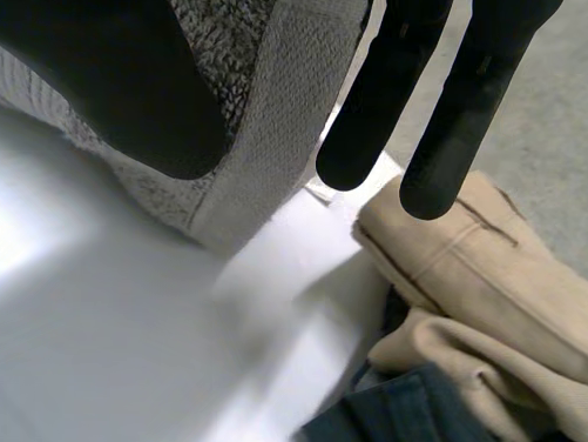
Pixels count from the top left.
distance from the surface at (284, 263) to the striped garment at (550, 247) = Can't see any striped garment
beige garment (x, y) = (498, 288)
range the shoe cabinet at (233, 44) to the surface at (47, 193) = Not in this picture
